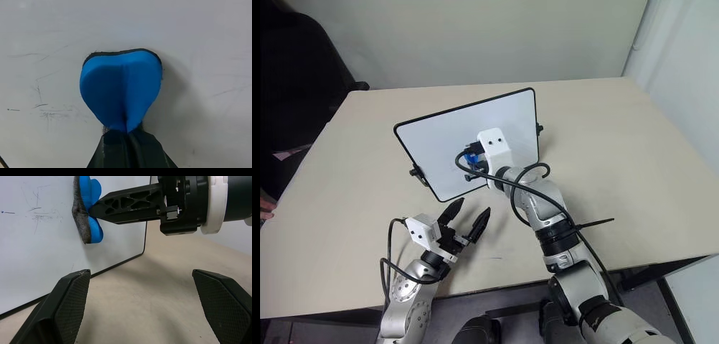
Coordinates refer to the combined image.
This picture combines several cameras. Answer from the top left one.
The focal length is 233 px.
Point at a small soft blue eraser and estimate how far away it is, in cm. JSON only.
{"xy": [120, 90], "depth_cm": 8.0}
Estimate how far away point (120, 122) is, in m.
0.09
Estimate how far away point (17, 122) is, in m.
0.13
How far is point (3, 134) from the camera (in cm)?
14.3
